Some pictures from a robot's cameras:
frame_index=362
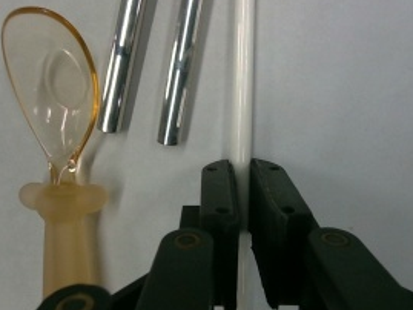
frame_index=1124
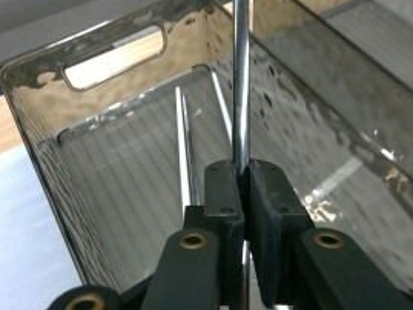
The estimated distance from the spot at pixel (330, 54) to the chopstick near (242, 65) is 17 cm.
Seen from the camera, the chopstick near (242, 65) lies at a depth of 9 cm.
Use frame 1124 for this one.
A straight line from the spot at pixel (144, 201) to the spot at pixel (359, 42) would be 25 cm long.
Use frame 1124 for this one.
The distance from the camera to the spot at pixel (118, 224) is 23 cm.
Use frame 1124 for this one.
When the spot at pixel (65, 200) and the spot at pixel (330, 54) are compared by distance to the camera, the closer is the spot at pixel (65, 200).
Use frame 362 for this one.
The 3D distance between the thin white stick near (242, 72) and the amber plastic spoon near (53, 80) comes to 6 cm.
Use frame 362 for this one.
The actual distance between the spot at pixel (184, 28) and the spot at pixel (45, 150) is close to 6 cm.
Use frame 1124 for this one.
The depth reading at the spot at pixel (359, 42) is 32 cm.
